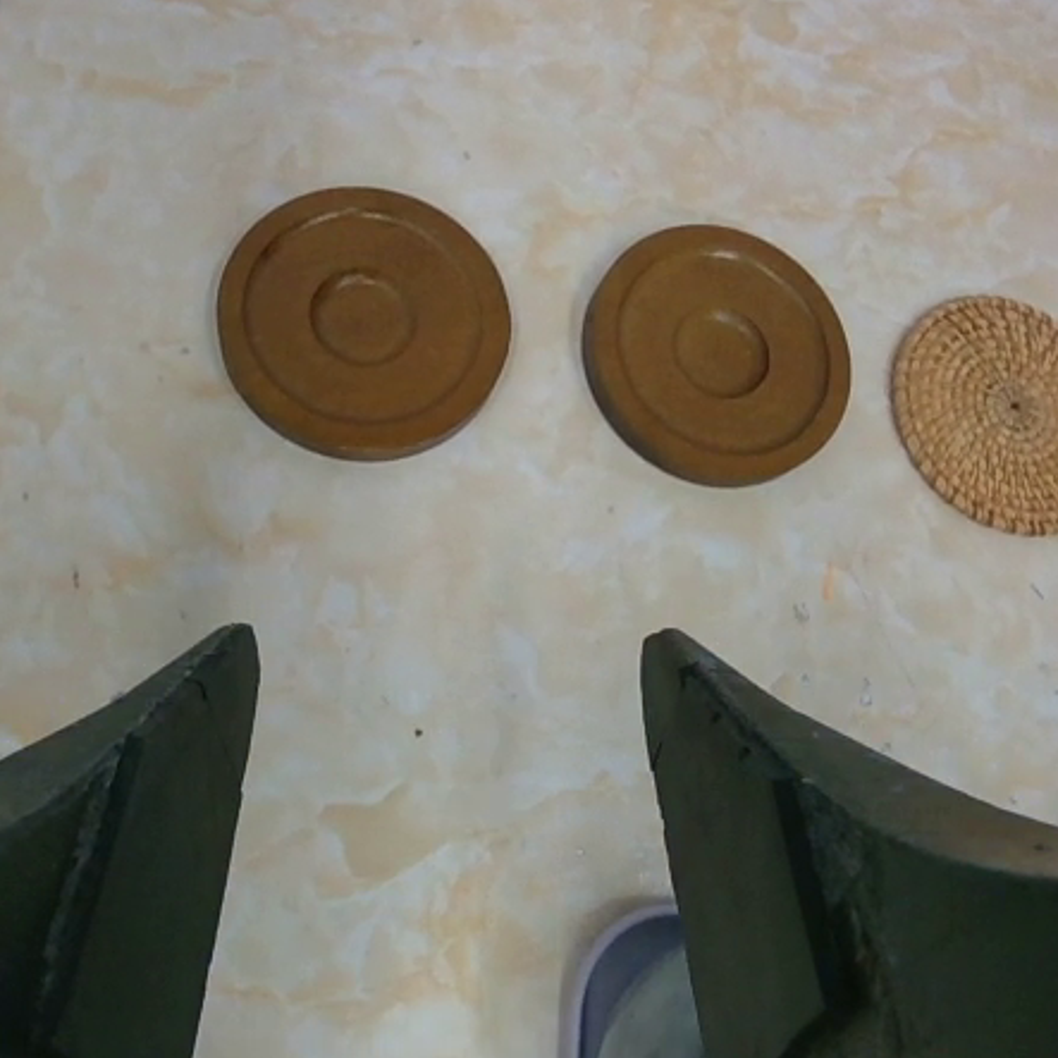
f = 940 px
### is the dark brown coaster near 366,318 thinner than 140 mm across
yes

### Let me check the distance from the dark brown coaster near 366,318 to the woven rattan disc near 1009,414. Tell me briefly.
Straight line: 270 mm.

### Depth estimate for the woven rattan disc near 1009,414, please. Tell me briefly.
About 387 mm.

